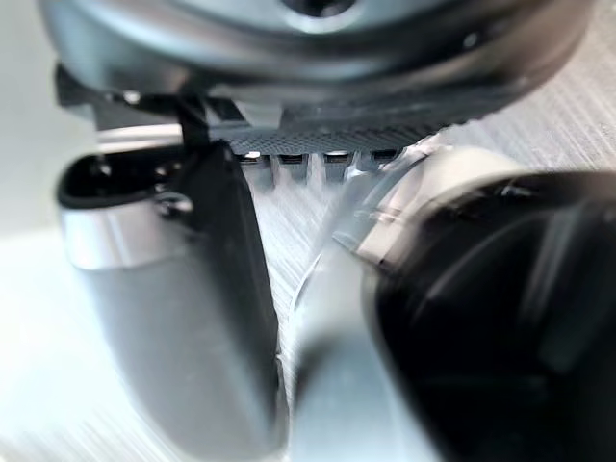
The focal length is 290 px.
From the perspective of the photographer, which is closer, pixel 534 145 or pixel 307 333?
pixel 307 333

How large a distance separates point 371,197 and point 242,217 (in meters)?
0.094

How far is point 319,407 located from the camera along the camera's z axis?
0.068 m

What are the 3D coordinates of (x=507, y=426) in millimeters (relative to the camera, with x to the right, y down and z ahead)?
(52, 51, 77)

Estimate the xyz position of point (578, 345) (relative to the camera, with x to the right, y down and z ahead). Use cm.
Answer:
(8.8, 3.7, 9.5)

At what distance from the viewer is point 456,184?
0.393 ft

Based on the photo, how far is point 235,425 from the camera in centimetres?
6.5

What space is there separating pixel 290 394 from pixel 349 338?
22 millimetres

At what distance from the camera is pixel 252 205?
0.228 ft

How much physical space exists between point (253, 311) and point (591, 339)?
113mm

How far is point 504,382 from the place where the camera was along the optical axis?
0.084 meters

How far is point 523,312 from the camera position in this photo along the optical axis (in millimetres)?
101

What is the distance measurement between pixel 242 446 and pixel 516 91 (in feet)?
0.309

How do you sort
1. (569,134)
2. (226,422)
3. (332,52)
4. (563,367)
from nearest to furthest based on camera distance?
1. (332,52)
2. (226,422)
3. (563,367)
4. (569,134)

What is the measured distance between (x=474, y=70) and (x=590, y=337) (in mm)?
104

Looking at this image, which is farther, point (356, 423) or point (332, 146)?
point (332, 146)

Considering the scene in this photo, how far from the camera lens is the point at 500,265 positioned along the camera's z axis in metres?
0.101

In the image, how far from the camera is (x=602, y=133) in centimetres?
48.5

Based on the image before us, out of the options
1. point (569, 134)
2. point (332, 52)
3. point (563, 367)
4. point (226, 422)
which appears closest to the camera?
point (332, 52)

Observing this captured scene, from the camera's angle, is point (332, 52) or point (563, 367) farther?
point (563, 367)

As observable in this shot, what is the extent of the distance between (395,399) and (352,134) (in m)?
0.061

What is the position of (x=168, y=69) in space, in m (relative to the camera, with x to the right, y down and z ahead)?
(-0.023, -0.026, 0.046)

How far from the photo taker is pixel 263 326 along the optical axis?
0.211 feet
